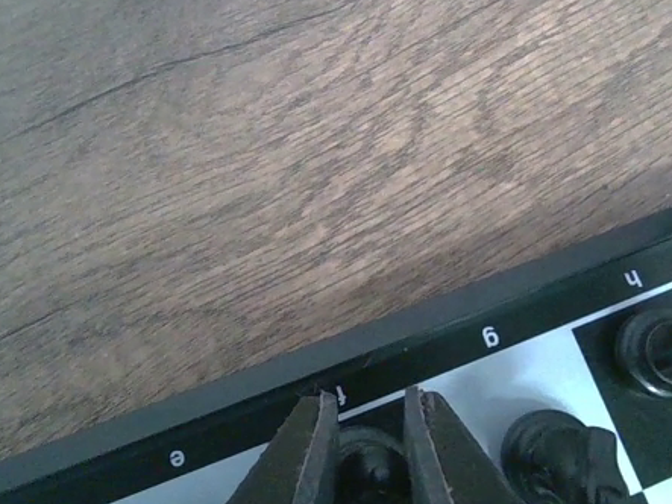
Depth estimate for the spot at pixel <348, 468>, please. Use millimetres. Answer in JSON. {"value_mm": 102}
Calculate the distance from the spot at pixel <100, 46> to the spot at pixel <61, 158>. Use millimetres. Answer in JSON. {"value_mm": 31}
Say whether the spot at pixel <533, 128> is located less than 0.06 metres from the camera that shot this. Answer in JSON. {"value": false}
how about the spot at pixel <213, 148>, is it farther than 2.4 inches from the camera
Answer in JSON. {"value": true}
